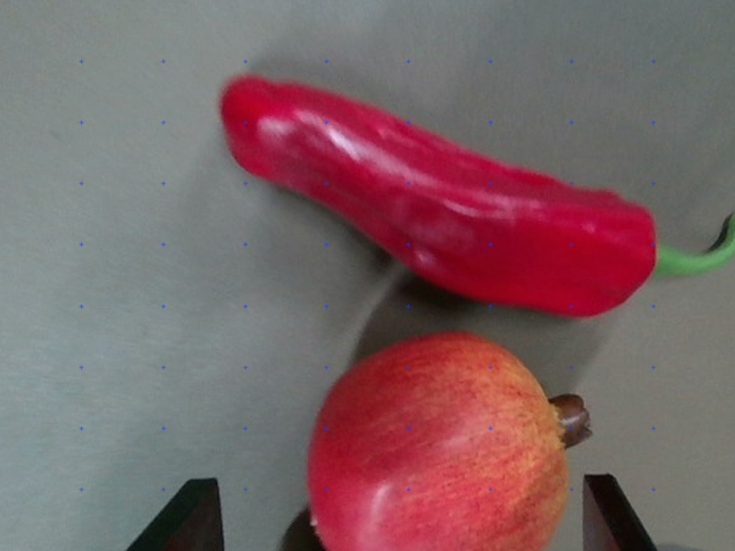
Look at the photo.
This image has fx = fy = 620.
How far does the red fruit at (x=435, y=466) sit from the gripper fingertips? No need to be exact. 14 millimeters
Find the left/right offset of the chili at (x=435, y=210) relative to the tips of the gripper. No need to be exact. Right: 9 millimeters
